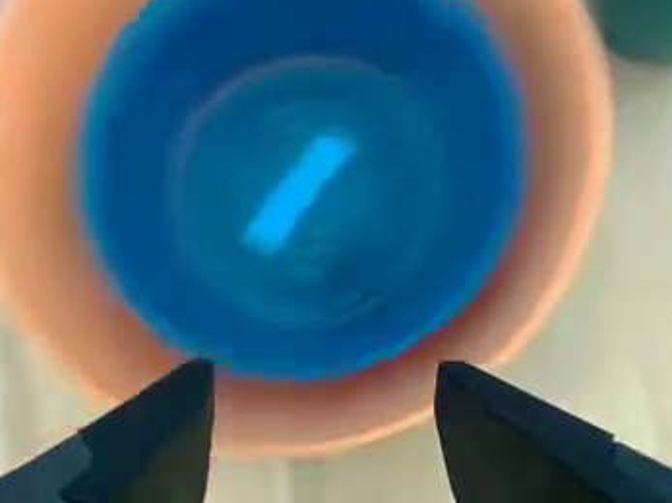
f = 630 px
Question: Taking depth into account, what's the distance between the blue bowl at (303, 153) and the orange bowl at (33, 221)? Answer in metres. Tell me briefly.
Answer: Somewhere around 0.091 m.

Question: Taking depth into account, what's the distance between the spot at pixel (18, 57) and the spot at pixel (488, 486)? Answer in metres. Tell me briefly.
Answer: Somewhere around 0.171 m.

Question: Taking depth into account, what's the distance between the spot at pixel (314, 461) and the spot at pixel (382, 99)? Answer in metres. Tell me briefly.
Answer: Somewhere around 0.129 m.

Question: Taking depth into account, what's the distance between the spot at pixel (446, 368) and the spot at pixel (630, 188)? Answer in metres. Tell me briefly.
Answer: Somewhere around 0.165 m.

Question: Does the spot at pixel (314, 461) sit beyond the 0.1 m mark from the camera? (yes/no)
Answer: Yes

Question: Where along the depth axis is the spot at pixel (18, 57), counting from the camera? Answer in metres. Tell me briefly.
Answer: Approximately 0.177 m.

